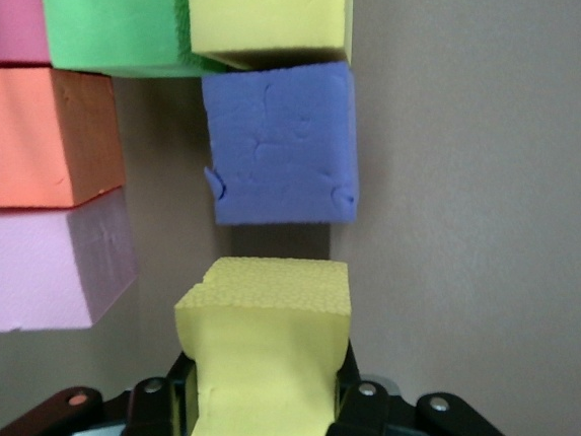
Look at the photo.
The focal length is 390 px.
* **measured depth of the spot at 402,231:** 21.3 cm
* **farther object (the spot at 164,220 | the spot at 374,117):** The spot at 164,220
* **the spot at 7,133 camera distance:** 17.3 cm
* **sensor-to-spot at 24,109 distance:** 17.0 cm
